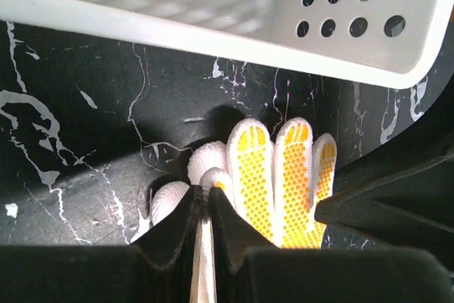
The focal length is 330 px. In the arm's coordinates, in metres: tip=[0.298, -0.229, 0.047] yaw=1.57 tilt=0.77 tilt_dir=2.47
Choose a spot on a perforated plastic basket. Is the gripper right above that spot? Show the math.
Perforated plastic basket: at (364, 57)
Going straight down, the gripper lands at: (172, 170)
Error right in the picture ≈ 0.061 m
Error up in the picture ≈ 0.059 m
Picture right, in the arm's axes = (cos(yaw), sin(yaw)) = (cos(1.57), sin(1.57)) = (0.001, 1.000)
Picture up, in the arm's axes = (-sin(yaw), cos(yaw)) = (-1.000, 0.001)
Move = error right × picture right + error up × picture up = 0.061 × (0.001, 1.000) + 0.059 × (-1.000, 0.001) = (-0.059, 0.061) m
Goal = tip + move = (0.298, -0.229) + (-0.059, 0.061) = (0.239, -0.168) m
Distance to move = √((-0.059)² + 0.061²) = 0.085 m
Lined up (within 0.02 m)? 0.085 ≥ 0.02, so no
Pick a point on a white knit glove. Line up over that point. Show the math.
White knit glove: at (281, 170)
Going straight down, the gripper lands at: (172, 170)
Error right in the picture ≈ 0.065 m
Error up in the picture ≈ -0.008 m
Picture right, in the arm's axes = (cos(yaw), sin(yaw)) = (cos(1.57), sin(1.57)) = (0.001, 1.000)
Picture up, in the arm's axes = (-sin(yaw), cos(yaw)) = (-1.000, 0.001)
Move = error right × picture right + error up × picture up = 0.065 × (0.001, 1.000) + (-0.008) × (-1.000, 0.001) = (0.008, 0.065) m
Goal = tip + move = (0.298, -0.229) + (0.008, 0.065) = (0.306, -0.164) m
Distance to move = √(0.008² + 0.065²) = 0.065 m
Lined up before the move (within 0.02 m)? 0.065 ≥ 0.02, so no
